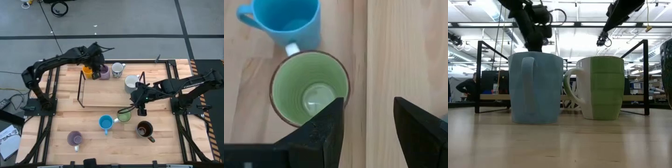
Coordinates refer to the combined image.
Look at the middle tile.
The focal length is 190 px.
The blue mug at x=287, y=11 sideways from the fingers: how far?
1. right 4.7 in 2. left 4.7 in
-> 2
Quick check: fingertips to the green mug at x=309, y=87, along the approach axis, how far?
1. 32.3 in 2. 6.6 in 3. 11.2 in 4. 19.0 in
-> 2
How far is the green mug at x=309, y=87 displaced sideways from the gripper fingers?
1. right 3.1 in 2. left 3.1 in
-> 2
